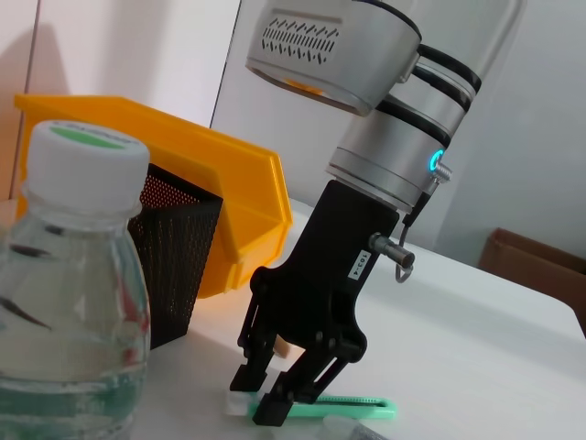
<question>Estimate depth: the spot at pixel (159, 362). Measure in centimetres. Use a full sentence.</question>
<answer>The distance from the camera to the spot at pixel (159, 362) comes out to 37.2 centimeters.</answer>
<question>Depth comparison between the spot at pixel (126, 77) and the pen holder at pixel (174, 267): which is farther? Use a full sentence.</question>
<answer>Of the spot at pixel (126, 77) and the pen holder at pixel (174, 267), the one with the larger depth is the spot at pixel (126, 77).</answer>
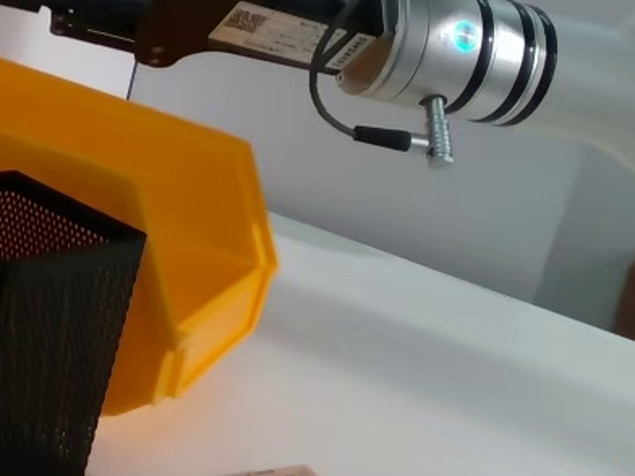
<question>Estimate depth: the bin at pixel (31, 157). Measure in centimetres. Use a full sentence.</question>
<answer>The distance from the camera to the bin at pixel (31, 157) comes out to 40.0 centimeters.</answer>
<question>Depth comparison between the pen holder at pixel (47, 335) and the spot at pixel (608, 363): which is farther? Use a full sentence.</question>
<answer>Of the pen holder at pixel (47, 335) and the spot at pixel (608, 363), the one with the larger depth is the spot at pixel (608, 363).</answer>
